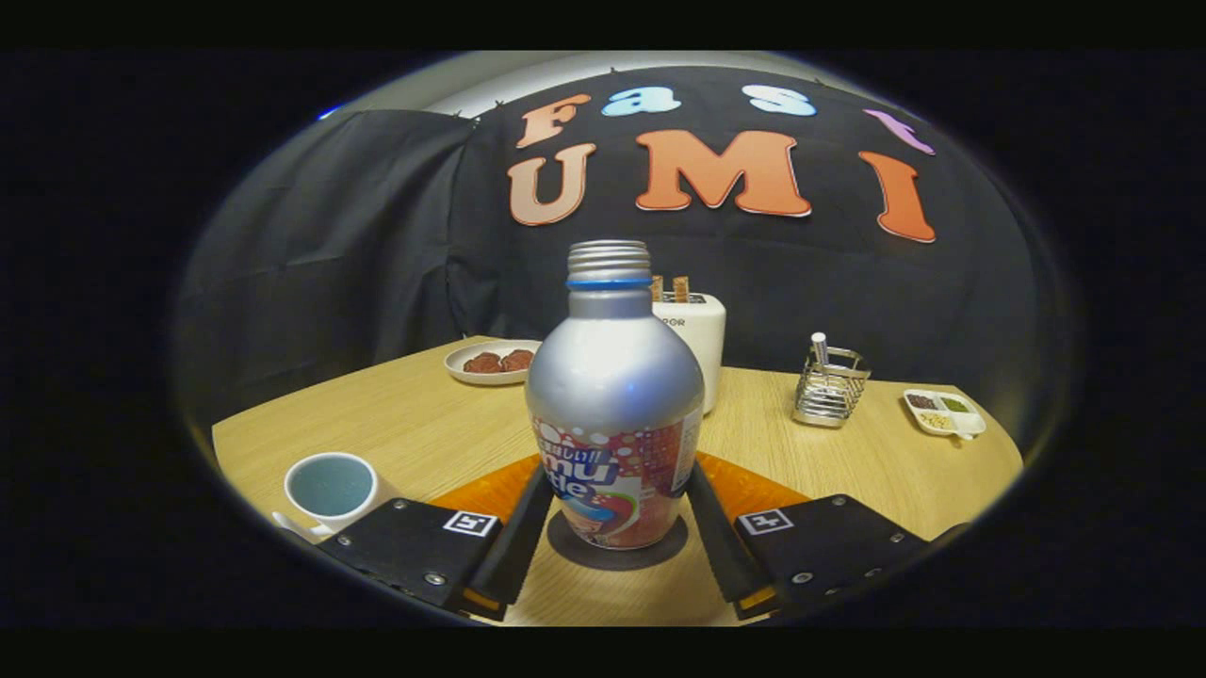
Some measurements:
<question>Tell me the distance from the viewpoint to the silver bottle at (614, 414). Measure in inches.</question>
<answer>3.6 in</answer>
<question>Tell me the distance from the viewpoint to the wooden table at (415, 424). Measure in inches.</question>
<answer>13.1 in</answer>
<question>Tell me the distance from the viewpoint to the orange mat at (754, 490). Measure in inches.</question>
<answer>3.9 in</answer>
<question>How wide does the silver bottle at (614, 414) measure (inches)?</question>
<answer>2.4 in</answer>
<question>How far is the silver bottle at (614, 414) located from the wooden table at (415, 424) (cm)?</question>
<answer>36.2 cm</answer>
